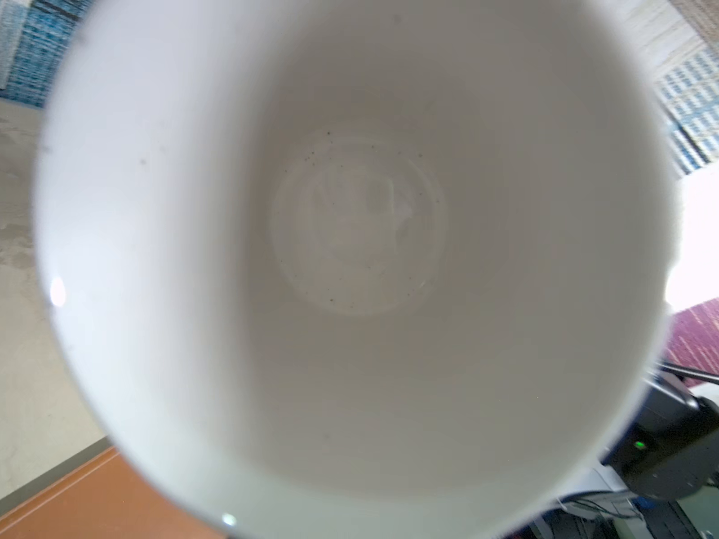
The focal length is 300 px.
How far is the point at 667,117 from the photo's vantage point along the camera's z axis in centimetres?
58.3

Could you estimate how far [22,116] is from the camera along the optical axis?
341mm

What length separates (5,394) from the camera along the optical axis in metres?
0.228

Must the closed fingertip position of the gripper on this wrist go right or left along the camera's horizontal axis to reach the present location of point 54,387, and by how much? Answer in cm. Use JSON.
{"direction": "left", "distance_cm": 27.1}

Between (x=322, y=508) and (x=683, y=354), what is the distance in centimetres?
85.8

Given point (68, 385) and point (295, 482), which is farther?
point (68, 385)

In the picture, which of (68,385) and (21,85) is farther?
(21,85)

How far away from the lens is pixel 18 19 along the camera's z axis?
12.04 inches

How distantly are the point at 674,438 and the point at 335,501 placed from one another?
0.436 meters

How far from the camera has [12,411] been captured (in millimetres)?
228

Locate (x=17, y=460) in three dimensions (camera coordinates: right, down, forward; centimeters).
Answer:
(-27.1, 14.2, 21.9)

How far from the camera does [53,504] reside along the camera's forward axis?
22.3 centimetres

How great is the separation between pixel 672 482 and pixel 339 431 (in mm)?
444

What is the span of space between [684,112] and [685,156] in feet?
0.230

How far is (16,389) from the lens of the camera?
235mm

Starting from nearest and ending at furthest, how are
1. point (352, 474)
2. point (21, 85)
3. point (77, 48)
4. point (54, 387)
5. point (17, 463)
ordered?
point (77, 48)
point (352, 474)
point (17, 463)
point (54, 387)
point (21, 85)

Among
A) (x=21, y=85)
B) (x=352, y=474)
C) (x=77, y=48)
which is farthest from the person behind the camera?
(x=21, y=85)

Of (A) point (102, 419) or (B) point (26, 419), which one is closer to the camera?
(A) point (102, 419)

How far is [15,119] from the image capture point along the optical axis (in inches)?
13.06

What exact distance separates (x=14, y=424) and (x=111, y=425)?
32.1cm

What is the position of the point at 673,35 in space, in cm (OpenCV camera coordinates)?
(54.1, -38.0, 56.3)

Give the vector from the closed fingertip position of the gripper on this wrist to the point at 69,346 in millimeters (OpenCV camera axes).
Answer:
(-35, -37, -53)

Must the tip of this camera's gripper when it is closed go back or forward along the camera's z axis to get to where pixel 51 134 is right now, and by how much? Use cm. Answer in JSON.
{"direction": "back", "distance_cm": 5.7}

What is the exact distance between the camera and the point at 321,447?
0.206 ft

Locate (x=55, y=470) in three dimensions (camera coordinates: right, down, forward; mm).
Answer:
(-254, 158, 234)

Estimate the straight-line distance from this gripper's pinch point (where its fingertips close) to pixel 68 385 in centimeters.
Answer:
32.1

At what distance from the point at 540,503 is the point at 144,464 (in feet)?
0.191
